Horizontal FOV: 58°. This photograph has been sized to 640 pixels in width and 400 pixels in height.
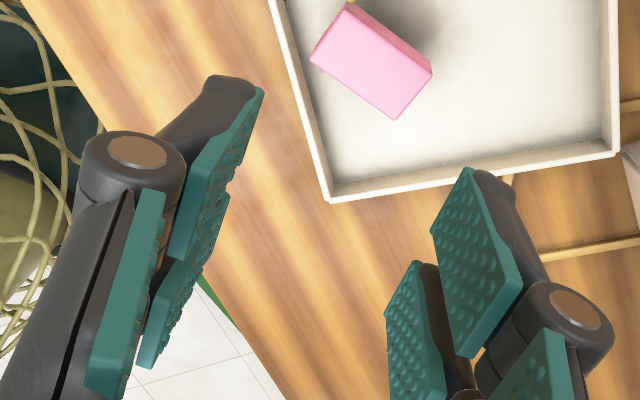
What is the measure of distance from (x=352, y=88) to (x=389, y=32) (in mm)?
38

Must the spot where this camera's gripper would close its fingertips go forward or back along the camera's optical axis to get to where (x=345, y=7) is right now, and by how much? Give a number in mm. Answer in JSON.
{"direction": "forward", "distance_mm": 167}

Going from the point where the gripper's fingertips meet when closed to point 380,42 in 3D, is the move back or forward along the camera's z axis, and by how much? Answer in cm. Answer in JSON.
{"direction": "forward", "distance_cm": 16.8}

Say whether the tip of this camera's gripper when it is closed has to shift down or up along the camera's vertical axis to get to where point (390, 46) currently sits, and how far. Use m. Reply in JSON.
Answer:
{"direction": "up", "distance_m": 0.092}

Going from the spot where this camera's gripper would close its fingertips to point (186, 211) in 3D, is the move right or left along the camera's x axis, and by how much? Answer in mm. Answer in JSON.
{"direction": "left", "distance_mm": 24}

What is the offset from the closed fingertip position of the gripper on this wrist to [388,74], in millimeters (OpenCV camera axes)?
(36, -79, 176)

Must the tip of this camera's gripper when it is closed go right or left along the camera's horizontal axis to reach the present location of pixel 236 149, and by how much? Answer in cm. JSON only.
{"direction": "left", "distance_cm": 1.9}

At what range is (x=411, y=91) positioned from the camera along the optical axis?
0.32m

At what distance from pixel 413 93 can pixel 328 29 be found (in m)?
0.06

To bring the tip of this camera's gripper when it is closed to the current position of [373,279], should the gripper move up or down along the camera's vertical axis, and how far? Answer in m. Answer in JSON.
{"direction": "down", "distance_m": 0.052}

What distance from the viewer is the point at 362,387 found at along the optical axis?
1.682ft

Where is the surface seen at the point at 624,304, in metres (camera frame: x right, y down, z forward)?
(0.235, 0.080, 0.445)

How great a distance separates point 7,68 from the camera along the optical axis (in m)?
0.95

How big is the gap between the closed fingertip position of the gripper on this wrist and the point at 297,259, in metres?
0.32

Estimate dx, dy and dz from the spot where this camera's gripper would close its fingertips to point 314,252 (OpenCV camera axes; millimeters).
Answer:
(-5, 30, 311)

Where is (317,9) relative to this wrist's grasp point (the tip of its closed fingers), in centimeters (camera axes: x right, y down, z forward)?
(-0.3, -12.6, 21.3)

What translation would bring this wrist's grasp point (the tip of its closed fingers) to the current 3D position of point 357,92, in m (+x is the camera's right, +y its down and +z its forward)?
(0.019, -0.070, 0.183)

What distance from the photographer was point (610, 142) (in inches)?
13.68

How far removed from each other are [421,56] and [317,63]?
6.0 cm

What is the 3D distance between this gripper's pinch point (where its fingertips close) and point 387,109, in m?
0.20
